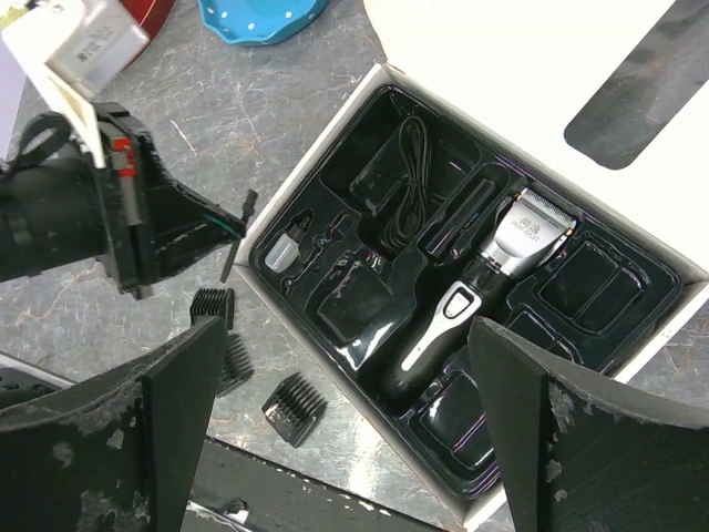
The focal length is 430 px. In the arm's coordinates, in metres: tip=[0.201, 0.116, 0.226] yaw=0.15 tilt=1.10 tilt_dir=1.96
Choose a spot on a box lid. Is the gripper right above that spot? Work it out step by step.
Box lid: pixel (521, 65)
Going straight down, the gripper lands at: (452, 337)
Error right in the picture: about 0.060 m
Error up in the picture: about 0.181 m
Picture right, in the arm's axes = (cos(yaw), sin(yaw)) = (cos(0.15), sin(0.15)) = (0.989, 0.149)
Picture up, in the arm's axes = (-sin(yaw), cos(yaw)) = (-0.149, 0.989)
Move = error right * picture right + error up * picture up = 0.060 * (0.989, 0.149) + 0.181 * (-0.149, 0.989) = (0.032, 0.188) m
Target = tip + move = (0.201, 0.116) + (0.032, 0.188) = (0.233, 0.304) m
Distance to move = sqrt(0.032^2 + 0.188^2) = 0.191 m
Lined up (within 0.02 m)? 0.191 >= 0.02, so no
